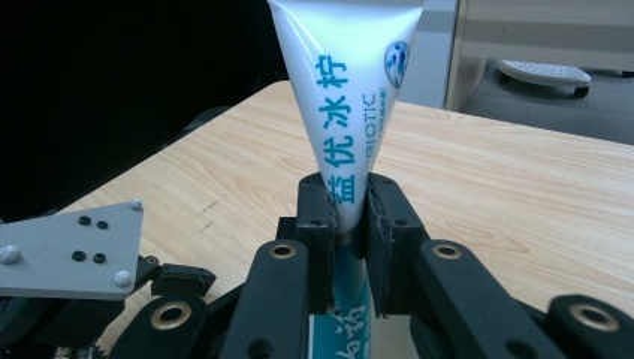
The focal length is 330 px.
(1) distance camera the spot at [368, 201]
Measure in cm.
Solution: approximately 9.3 cm
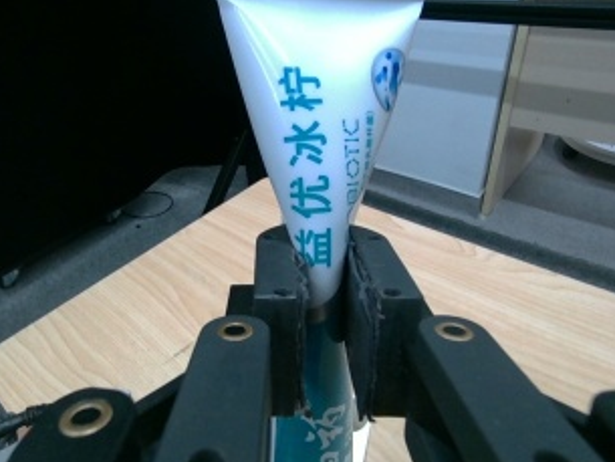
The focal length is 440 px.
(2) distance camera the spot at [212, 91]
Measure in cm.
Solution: approximately 171.6 cm
